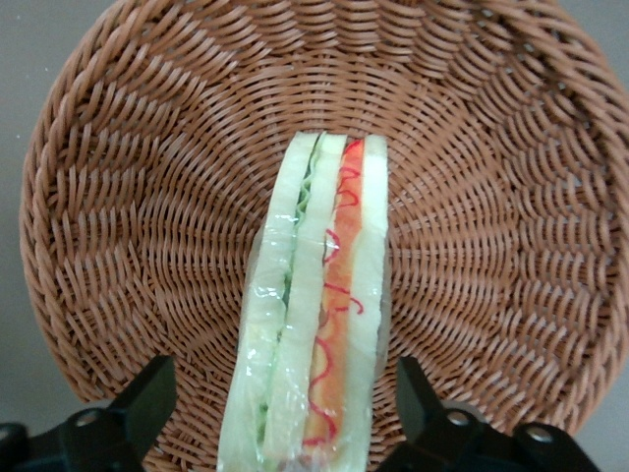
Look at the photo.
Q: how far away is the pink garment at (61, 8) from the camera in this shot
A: no pink garment visible
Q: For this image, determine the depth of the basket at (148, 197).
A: roughly 219 mm
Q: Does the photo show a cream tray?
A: no
